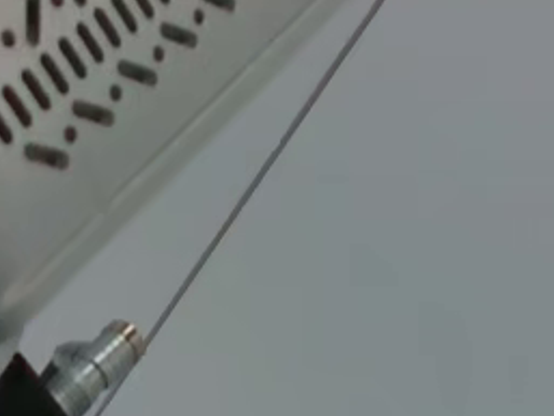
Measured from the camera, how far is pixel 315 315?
55.7cm

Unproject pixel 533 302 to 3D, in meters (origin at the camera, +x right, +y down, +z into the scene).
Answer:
(0.096, 0.036, 0.502)

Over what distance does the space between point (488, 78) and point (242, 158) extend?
0.119m

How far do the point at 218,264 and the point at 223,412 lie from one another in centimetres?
6.8

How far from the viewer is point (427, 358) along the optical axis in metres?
0.522

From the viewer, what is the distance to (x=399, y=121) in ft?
1.818

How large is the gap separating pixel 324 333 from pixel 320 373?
18 mm

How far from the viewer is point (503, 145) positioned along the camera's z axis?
1.718 feet

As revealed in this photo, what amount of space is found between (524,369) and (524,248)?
0.152 ft

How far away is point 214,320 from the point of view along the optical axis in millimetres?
589

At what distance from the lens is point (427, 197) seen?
1.765 ft

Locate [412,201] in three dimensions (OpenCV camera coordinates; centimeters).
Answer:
(5.5, -0.2, 54.2)

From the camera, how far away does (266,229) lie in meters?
0.582

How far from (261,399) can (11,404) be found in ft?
1.269

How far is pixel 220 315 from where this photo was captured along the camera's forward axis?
1.927 feet

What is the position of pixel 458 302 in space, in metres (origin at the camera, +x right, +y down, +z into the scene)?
(0.071, 0.037, 0.520)

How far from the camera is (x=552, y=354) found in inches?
19.42

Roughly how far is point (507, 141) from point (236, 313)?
0.142m
